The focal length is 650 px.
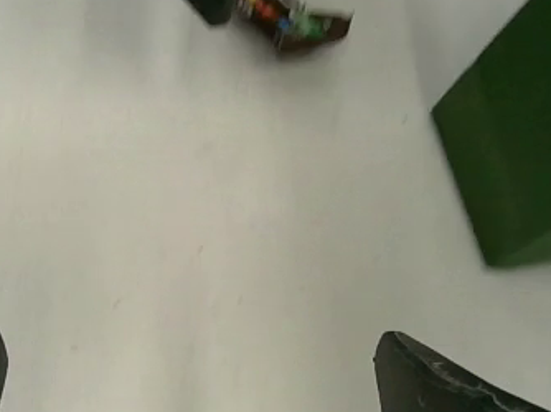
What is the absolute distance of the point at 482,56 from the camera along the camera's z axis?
1.249 feet

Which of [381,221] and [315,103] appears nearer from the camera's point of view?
[381,221]

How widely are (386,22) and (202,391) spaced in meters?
0.287

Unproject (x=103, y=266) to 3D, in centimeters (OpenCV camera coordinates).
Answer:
(-9.5, 3.3, 35.0)

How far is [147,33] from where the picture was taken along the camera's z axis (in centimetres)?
42.6

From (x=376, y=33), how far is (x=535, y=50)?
144mm

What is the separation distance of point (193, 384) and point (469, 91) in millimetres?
231

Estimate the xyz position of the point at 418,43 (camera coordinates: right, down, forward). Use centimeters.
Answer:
(9.6, -11.0, 46.6)

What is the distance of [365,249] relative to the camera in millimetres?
386

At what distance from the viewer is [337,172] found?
0.407 meters

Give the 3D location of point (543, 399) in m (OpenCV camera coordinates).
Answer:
(0.150, 0.109, 0.367)

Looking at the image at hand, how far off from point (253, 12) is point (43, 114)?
147 mm

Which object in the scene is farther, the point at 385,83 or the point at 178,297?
the point at 385,83

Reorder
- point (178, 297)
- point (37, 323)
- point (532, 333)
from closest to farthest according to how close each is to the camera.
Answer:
point (37, 323) < point (178, 297) < point (532, 333)

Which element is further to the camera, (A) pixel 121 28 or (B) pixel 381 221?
(A) pixel 121 28

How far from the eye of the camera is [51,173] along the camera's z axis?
369mm

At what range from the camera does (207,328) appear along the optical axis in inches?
13.60

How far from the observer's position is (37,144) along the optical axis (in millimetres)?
375

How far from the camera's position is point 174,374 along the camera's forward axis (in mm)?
330

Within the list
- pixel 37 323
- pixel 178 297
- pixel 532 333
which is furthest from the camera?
pixel 532 333

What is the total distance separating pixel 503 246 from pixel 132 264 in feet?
0.690

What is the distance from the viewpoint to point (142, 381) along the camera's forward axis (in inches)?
12.83

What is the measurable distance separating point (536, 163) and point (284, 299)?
148 mm
